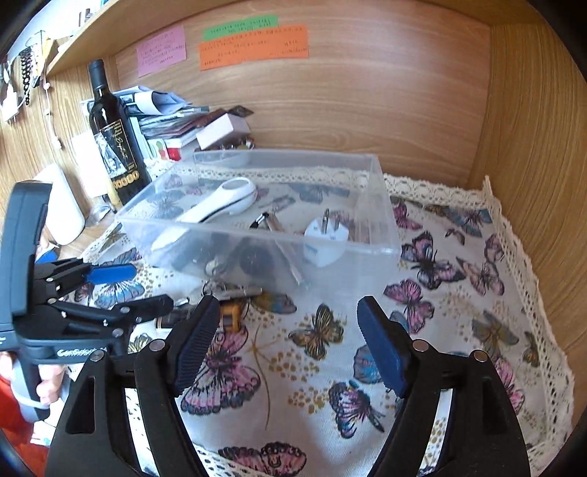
(1) What distance separates the spot at (x=437, y=239) from the camera in inches?
Solution: 9.0 inches
(2) Distance of the spot at (x=346, y=354) from the lens in inches?
Solution: 6.0 inches
(3) depth from camera for the spot at (x=318, y=299)
Use inches.
Solution: 7.5 inches
(4) Compute the norm of the vector from the spot at (x=118, y=279) to the spot at (x=437, y=239). Use inches.
Solution: 14.3 inches
